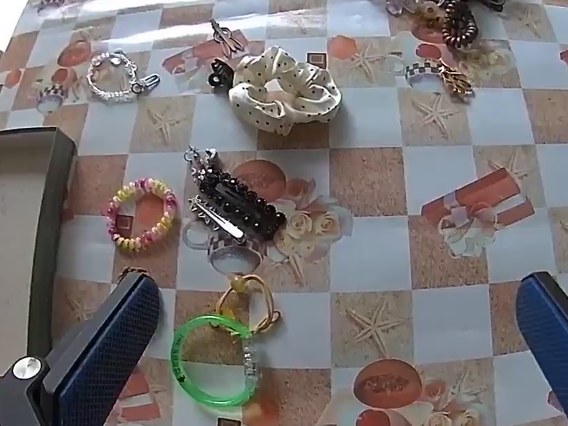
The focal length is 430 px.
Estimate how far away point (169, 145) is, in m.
0.387
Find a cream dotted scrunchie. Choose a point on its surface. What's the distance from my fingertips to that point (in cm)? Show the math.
Where the fingertips would meet: at (339, 274), depth ~ 12.9 cm
Cream dotted scrunchie: at (314, 98), depth ~ 38.6 cm
Ahead = object depth - fingertip depth = 38.6 - 12.9 = 25.7 cm
Right of the fingertips ~ -2.1 cm
Down from the fingertips ~ -9.0 cm
Distance = sqrt(ahead**2 + right**2 + down**2) = sqrt(25.7**2 + (-2.1)**2 + (-9.0)**2) = 27.3 cm
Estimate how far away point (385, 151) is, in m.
0.380
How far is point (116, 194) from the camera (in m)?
0.366
